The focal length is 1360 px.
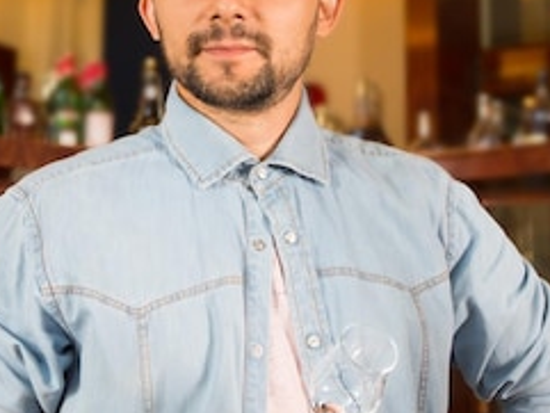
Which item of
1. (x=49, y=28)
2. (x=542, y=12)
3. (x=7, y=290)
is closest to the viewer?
(x=7, y=290)

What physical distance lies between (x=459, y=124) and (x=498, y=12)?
0.44 metres

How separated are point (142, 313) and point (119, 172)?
5.2 inches

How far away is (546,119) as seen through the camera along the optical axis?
3.97 meters

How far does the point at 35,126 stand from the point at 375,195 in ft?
9.95

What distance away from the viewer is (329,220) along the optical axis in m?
1.12

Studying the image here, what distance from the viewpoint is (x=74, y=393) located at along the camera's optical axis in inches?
41.9

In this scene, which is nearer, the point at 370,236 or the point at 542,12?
the point at 370,236

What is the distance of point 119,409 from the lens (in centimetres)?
104

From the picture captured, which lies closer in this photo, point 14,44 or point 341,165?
point 341,165

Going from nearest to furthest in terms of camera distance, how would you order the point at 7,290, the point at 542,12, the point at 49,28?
the point at 7,290 < the point at 542,12 < the point at 49,28

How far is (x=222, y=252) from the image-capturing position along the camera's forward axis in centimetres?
108

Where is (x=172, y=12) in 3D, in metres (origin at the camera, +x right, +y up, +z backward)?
(-0.08, 0.15, -1.03)

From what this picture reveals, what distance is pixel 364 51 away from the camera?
532 centimetres

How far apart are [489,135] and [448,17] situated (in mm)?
982

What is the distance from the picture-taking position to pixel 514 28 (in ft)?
15.9

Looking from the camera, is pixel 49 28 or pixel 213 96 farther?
pixel 49 28

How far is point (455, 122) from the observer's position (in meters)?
4.76

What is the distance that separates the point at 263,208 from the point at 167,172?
0.08m

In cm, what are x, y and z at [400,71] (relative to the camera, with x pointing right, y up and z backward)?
(49, 53, -531)

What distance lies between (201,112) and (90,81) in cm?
294

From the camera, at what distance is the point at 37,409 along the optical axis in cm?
106

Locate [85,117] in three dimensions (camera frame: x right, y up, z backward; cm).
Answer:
(-54, 25, -386)
